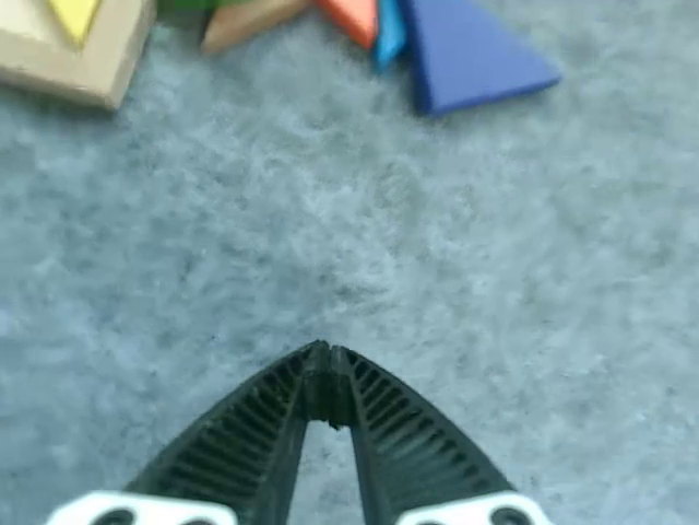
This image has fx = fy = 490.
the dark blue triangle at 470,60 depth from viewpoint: 15.1 cm
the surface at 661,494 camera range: 15.8 cm
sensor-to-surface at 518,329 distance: 15.6 cm
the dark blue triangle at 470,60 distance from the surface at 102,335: 13.1 cm
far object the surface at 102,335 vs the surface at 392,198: the surface at 392,198
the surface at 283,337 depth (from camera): 14.0 cm
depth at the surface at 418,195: 15.4 cm
